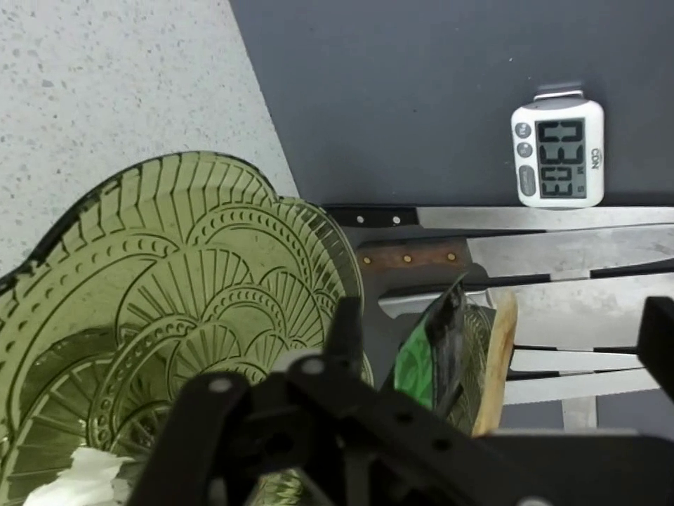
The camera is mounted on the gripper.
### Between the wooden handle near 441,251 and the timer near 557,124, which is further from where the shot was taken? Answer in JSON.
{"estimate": "wooden handle"}

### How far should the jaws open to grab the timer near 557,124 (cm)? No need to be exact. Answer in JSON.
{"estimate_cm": 6}

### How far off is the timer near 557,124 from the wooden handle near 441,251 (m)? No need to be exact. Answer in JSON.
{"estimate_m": 0.16}

